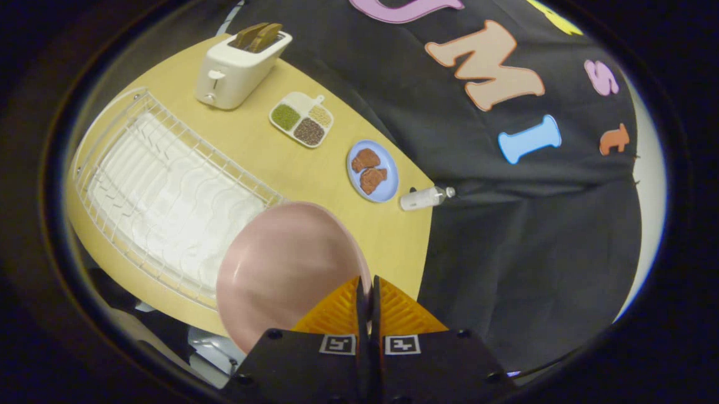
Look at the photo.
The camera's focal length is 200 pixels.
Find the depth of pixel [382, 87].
66.0 centimeters
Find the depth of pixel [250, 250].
23.4 centimeters
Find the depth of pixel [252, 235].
23.5 centimeters
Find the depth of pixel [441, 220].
125.4 centimeters
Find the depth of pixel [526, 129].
56.5 centimeters
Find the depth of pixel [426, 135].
79.9 centimeters
